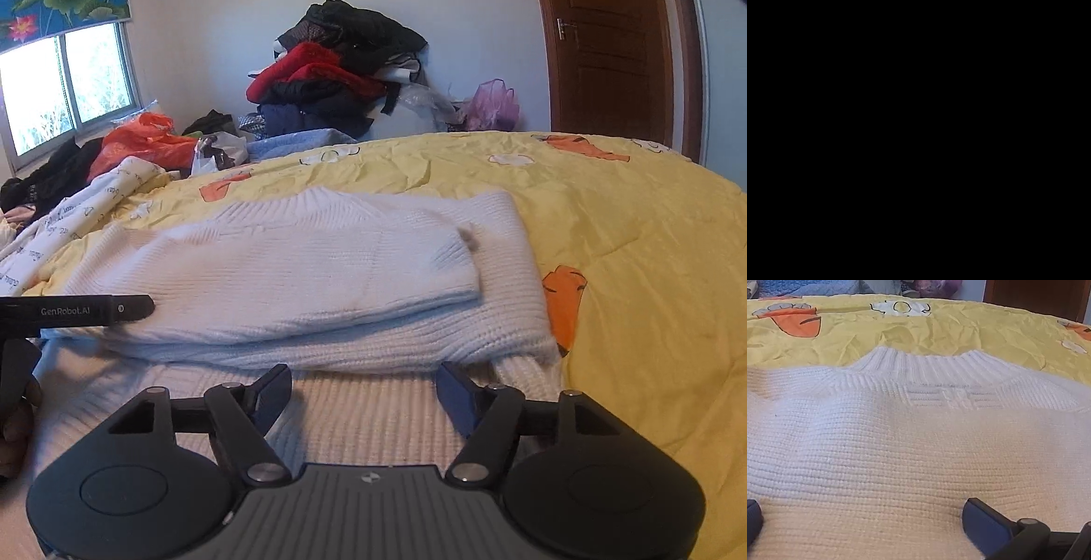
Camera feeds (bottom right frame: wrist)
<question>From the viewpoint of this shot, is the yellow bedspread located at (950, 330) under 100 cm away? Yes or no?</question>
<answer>yes</answer>
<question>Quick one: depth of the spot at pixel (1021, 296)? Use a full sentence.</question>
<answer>Looking through the camera, the spot at pixel (1021, 296) is about 213.6 cm away.</answer>
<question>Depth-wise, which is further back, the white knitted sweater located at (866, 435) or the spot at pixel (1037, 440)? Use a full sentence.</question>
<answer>In this photo, of the white knitted sweater located at (866, 435) and the spot at pixel (1037, 440), the more distant one is the spot at pixel (1037, 440).</answer>
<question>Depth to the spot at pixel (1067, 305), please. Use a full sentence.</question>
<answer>In this image, the depth of the spot at pixel (1067, 305) is roughly 219.1 cm.</answer>
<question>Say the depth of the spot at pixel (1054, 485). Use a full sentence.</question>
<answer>Measured from the camera, the spot at pixel (1054, 485) is 17.0 cm away.</answer>
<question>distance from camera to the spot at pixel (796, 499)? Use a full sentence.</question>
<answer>From where the picture was taken, the spot at pixel (796, 499) is about 13.2 cm away.</answer>
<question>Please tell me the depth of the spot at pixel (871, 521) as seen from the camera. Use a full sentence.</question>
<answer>From where the picture was taken, the spot at pixel (871, 521) is about 12.9 cm away.</answer>
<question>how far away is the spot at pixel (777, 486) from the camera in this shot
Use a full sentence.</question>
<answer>From where the picture was taken, the spot at pixel (777, 486) is about 13.6 cm away.</answer>
